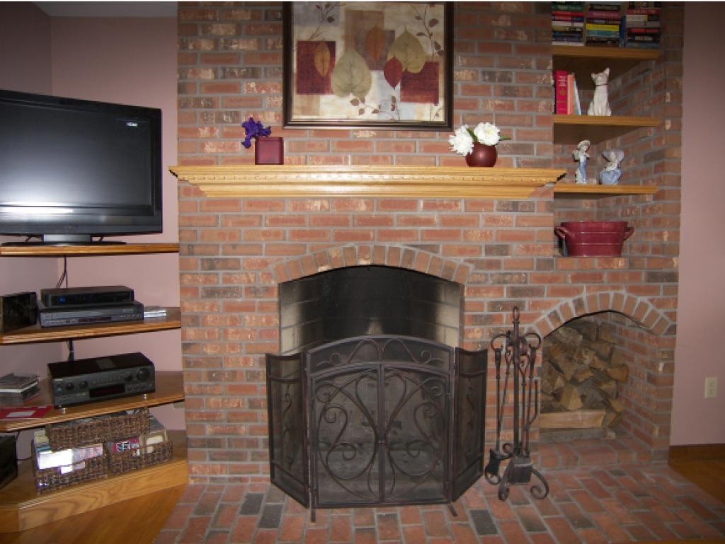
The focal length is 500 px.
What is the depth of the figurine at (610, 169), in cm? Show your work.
Opposite edges: (613, 149), (609, 185)
Actual size ≈ 18.7 cm
Size in the image = √((613 - 609)² + (185 - 149)²) = 36 px
Distance from the camera = focal length · actual size / size in the image = 500 · 18.7 / 36 = 259.7 cm
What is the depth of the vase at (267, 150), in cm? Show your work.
Opposite edges: (254, 150), (284, 150)
Actual size ≈ 13.6 cm
Size in the image = 284 - 254 = 30 px
Distance from the camera = focal length · actual size / size in the image = 500 · 13.6 / 30 = 226.7 cm
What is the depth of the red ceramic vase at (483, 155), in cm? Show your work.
Opposite edges: (465, 157), (497, 157)
Actual size ≈ 15.3 cm
Size in the image = 497 - 465 = 32 px
Distance from the camera = focal length · actual size / size in the image = 500 · 15.3 / 32 = 239.1 cm
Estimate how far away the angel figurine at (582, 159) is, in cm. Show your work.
Opposite edges: (583, 140), (580, 184)
Actual size ≈ 22.7 cm
Size in the image = √((583 - 580)² + (184 - 140)²) = 44 px
Distance from the camera = focal length · actual size / size in the image = 500 · 22.7 / 44 = 258.0 cm
